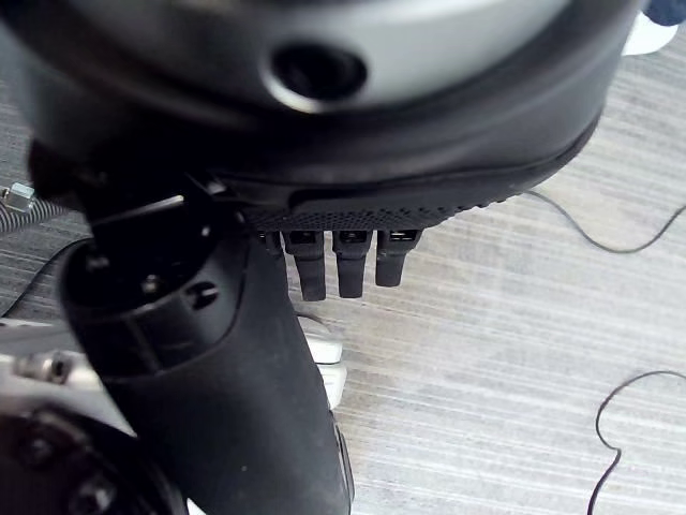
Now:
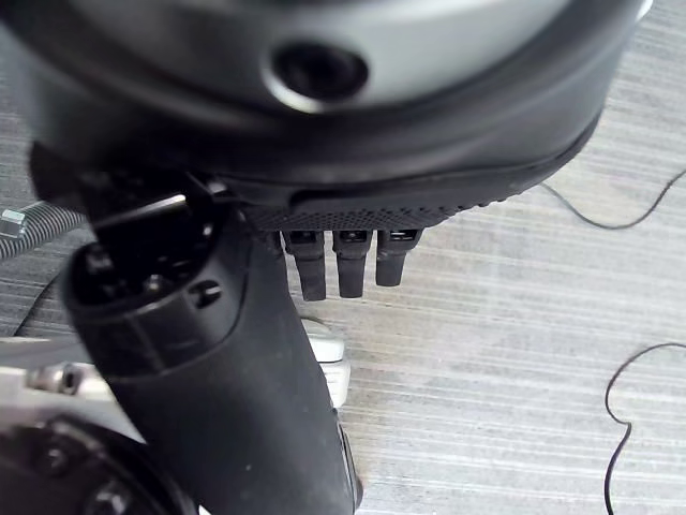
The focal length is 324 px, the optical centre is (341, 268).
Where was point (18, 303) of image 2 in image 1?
[18, 276]
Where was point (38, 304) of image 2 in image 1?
[37, 279]
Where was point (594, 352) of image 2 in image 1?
[589, 373]
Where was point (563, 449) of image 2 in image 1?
[550, 466]
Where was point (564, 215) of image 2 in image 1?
[571, 234]
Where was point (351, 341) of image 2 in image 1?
[348, 342]
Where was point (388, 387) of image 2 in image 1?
[381, 391]
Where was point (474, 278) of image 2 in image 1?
[476, 289]
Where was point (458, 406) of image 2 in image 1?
[449, 415]
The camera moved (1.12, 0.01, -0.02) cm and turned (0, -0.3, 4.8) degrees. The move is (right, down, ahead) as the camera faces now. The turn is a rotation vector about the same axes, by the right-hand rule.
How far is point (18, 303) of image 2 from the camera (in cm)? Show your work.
In image 1: (18, 276)
Lens distortion: small
Without the rotation = (18, 276) rotated by (0, 0.3, -4.8) degrees = (23, 303)
Parallax in x = 23 - 18 = 5 px, too small to triangulate
Depth ≈ 64.5 cm
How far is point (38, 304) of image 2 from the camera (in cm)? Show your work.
In image 1: (37, 279)
Lens distortion: small
Without the rotation = (37, 279) rotated by (0, 0.3, -4.8) degrees = (42, 304)
Parallax in x = 42 - 38 = 4 px, too small to triangulate
Depth ≈ 64.5 cm
